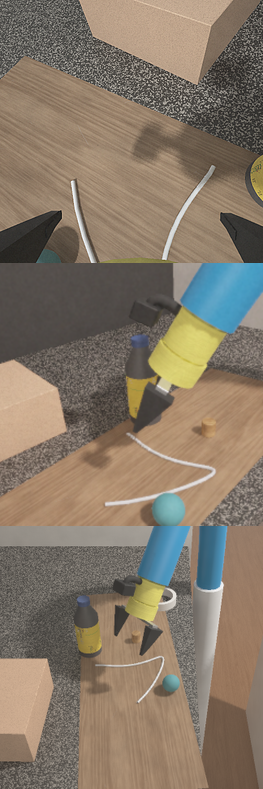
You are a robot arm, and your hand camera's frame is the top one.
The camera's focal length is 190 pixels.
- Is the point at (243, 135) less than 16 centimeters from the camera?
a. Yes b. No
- b
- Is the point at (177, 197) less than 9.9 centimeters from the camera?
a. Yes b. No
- b
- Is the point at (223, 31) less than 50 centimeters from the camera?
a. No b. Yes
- b
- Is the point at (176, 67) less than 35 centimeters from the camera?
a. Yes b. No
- a
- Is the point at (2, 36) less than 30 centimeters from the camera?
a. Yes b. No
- b
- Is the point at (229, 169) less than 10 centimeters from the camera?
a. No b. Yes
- a
